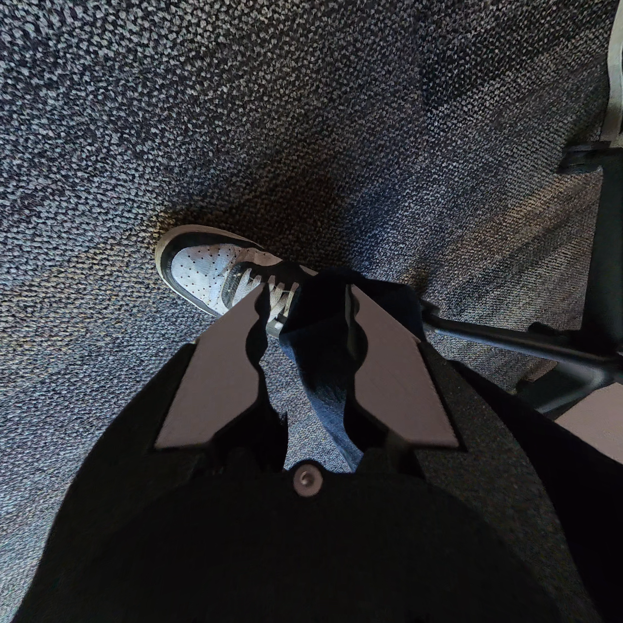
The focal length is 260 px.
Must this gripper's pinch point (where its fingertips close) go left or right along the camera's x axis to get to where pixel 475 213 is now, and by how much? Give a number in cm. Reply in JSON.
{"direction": "right", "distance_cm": 29.1}

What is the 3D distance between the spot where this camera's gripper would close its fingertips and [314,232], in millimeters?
240

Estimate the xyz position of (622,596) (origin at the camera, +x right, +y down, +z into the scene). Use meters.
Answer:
(0.108, 0.099, 0.091)

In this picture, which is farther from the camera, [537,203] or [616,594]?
[537,203]

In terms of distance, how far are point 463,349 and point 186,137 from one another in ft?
2.20

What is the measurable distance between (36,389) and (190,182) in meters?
0.32

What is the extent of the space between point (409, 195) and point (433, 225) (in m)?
0.08

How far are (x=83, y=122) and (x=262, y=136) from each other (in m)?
0.17

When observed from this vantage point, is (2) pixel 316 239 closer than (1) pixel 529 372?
Yes

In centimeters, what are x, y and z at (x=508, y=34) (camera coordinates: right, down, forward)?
(26.7, -37.5, 35.4)

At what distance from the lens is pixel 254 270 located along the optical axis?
30.7 cm

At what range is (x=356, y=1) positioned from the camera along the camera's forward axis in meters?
0.28

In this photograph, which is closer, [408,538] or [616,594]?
[408,538]

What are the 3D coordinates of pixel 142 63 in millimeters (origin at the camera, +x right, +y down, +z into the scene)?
(-156, -230, 242)

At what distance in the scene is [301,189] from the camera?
0.34 meters

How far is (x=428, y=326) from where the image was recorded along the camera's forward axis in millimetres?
531

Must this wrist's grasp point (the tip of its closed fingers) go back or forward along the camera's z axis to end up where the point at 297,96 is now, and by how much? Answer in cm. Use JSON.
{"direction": "forward", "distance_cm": 14.4}

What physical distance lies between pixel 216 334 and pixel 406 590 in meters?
0.08

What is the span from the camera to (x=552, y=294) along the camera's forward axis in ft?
2.20

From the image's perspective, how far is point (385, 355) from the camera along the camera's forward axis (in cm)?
8.7

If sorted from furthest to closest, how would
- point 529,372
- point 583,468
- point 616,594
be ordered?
1. point 529,372
2. point 583,468
3. point 616,594

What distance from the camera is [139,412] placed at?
0.07 metres

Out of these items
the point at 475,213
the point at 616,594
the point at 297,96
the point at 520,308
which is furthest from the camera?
the point at 520,308

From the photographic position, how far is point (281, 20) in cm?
26.5

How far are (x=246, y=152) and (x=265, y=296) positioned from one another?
256 millimetres

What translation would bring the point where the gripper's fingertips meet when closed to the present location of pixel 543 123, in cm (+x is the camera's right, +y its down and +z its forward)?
(38.7, -29.9, 28.4)

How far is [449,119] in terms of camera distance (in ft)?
1.23
